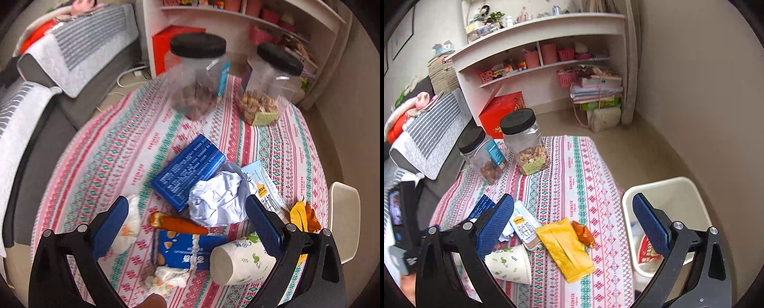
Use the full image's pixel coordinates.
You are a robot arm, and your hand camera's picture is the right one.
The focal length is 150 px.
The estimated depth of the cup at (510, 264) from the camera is 7 in.
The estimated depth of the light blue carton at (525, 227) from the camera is 11 in.
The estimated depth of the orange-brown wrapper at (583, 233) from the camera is 10 in.
